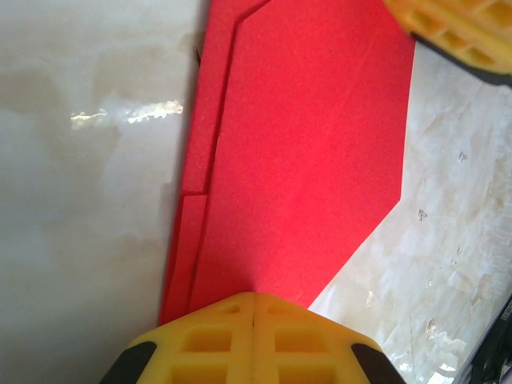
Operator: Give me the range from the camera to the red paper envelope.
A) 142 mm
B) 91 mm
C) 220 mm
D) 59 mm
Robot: B
